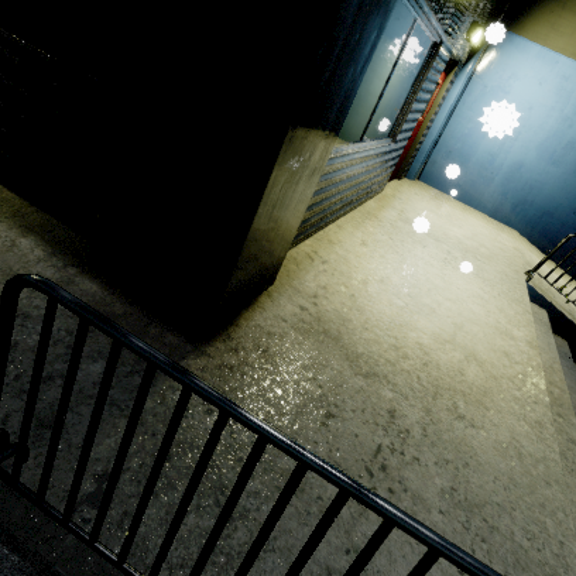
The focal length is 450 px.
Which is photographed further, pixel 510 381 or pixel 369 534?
pixel 510 381

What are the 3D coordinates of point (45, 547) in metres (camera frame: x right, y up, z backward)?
(-0.82, -0.89, -1.76)

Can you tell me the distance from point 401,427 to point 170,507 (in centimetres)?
150

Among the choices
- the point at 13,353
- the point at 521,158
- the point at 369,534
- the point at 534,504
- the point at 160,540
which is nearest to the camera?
the point at 160,540

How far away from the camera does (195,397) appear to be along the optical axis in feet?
8.31

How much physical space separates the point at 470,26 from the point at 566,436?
6.31 m

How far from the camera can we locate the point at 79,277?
9.84 ft

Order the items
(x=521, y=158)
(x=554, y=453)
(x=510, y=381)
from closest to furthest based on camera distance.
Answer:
1. (x=554, y=453)
2. (x=510, y=381)
3. (x=521, y=158)

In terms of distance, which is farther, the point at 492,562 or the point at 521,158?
the point at 521,158

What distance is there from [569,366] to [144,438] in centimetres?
583

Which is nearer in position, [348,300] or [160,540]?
[160,540]

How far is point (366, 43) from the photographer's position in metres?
2.57

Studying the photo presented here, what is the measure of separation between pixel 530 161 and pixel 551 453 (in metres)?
7.69

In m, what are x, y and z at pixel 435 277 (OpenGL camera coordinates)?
(1.79, 0.14, -5.30)

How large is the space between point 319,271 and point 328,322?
81 cm

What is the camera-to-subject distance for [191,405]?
8.13 ft

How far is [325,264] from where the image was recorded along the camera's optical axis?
4.47m

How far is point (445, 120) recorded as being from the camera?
29.6 feet

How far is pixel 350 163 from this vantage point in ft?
15.4

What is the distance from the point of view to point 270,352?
3.06 meters

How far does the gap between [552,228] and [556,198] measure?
655 millimetres

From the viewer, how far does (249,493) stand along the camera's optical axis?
218 cm

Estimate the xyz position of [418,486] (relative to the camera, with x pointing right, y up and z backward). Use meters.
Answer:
(0.74, -1.09, -2.56)
